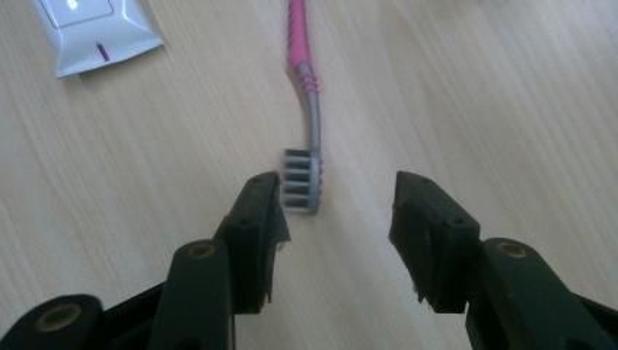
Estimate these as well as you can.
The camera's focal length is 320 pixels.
Question: I want to know how far the pink toothbrush at x=315, y=118 is from the camera. In inches, please.
Answer: 6.0

Question: If you measured straight from the spot at x=615, y=110 to the pink toothbrush at x=315, y=118 with a ruler, what would you get (inches)?
Answer: 6.7

Question: If you stretched a string from the spot at x=583, y=171 straight to the spot at x=486, y=34, how long would it be (inches)?
Answer: 3.6

Question: Say the depth of the spot at x=322, y=107. In inches, please.
Answer: 6.2

